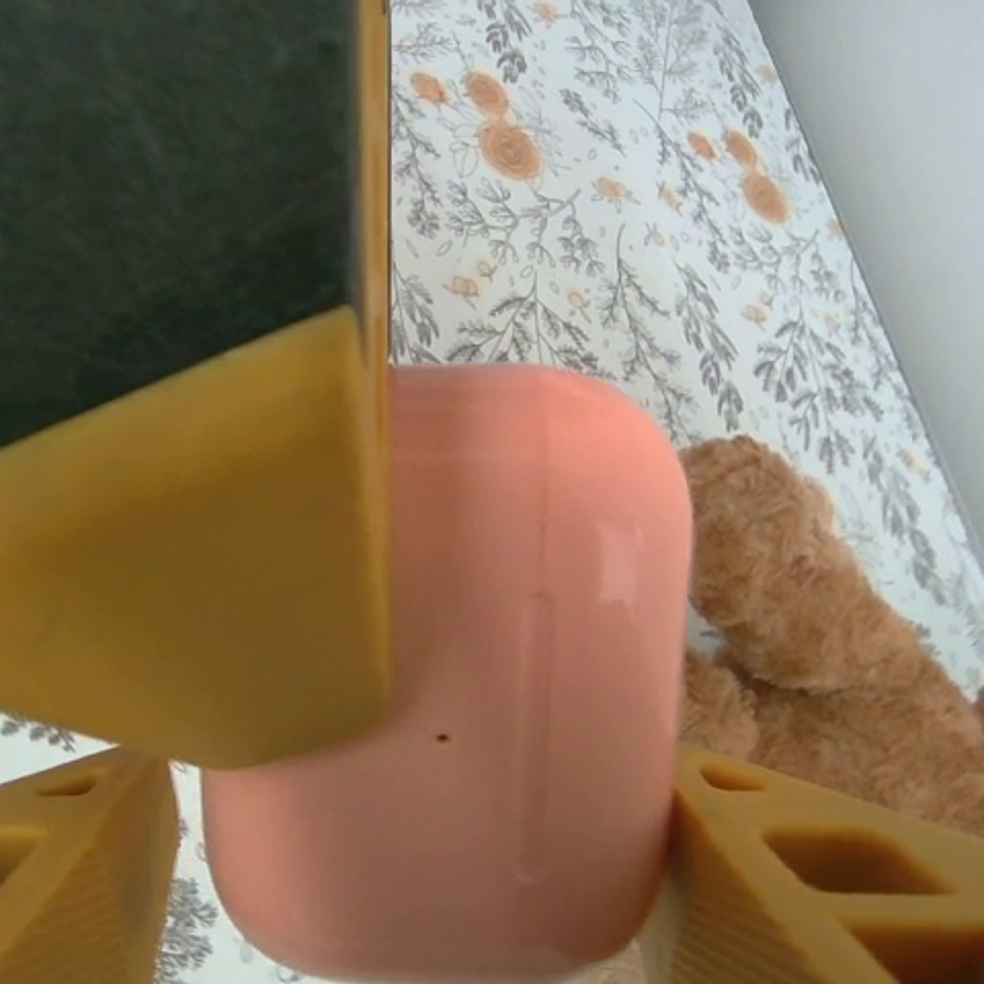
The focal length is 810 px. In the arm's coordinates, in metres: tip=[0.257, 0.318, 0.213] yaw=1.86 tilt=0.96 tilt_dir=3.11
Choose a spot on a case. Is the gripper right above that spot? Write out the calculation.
Case: at (536, 618)
Spot straight below the gripper: (398, 784)
Offset right in the picture ~ -0.004 m
Offset up in the picture ~ 0.011 m
Picture right, in the arm's axes = (cos(yaw), sin(yaw)) = (cos(1.86), sin(1.86)) = (-0.285, 0.958)
Picture up, in the arm's axes = (-sin(yaw), cos(yaw)) = (-0.958, -0.285)
Move = offset right * picture right + offset up * picture up = -0.004 * (-0.285, 0.958) + 0.011 * (-0.958, -0.285) = (-0.009, -0.007) m
New position = tip + move = (0.257, 0.318) + (-0.009, -0.007) = (0.248, 0.311) m
Length of the move = sqrt((-0.009)**2 + (-0.007)**2) = 0.011 m
Lined up (within 0.02 m)? 0.011 < 0.02, so yes
